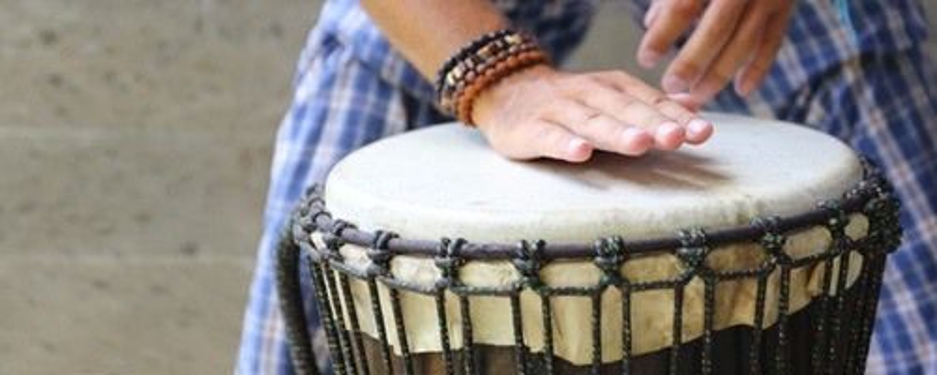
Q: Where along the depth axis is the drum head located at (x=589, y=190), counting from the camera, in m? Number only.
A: 1.383
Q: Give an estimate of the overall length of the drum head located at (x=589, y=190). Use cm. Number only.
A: 32.1
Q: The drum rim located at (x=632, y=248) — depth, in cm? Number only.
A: 133.4
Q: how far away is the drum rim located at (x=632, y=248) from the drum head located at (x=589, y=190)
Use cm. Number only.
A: 6.3
